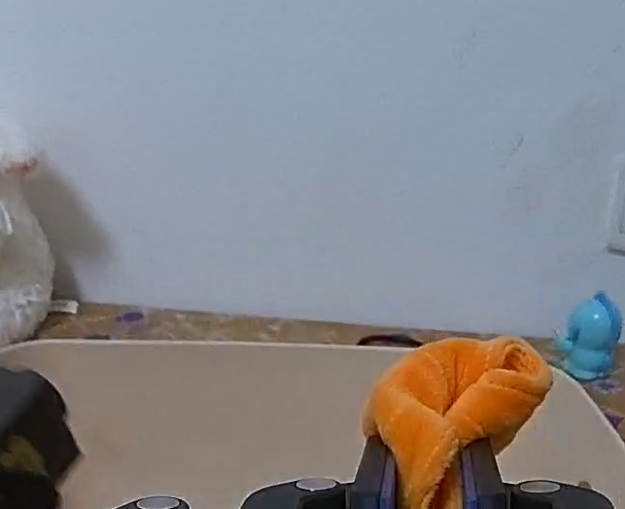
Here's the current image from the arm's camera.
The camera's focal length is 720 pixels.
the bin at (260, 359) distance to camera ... 352 millimetres.
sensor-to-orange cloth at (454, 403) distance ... 135 millimetres.
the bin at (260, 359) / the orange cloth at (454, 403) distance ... 224 millimetres.
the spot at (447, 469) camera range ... 124 millimetres.
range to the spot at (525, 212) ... 605 millimetres.
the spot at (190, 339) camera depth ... 628 millimetres.
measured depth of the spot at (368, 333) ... 639 millimetres.
